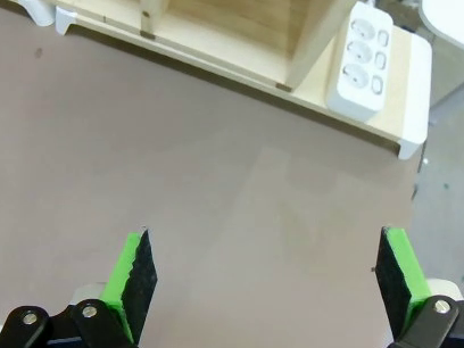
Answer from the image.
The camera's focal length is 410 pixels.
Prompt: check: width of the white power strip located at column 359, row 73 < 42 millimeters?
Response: no

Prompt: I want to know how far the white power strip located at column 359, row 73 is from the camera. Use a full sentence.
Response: Seen from the camera, the white power strip located at column 359, row 73 lies at a depth of 530 millimeters.

